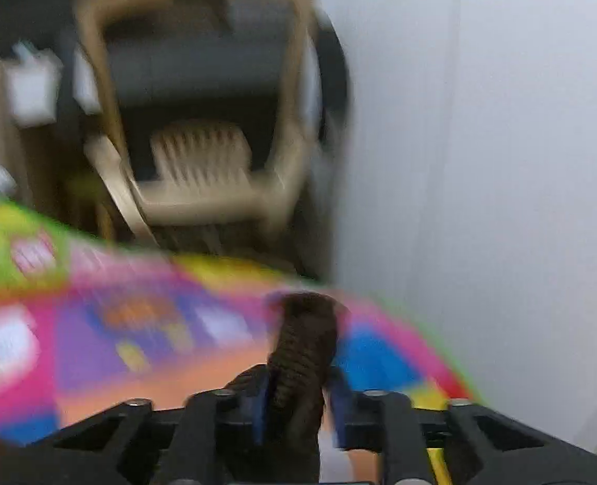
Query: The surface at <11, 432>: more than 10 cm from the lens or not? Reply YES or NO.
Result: YES
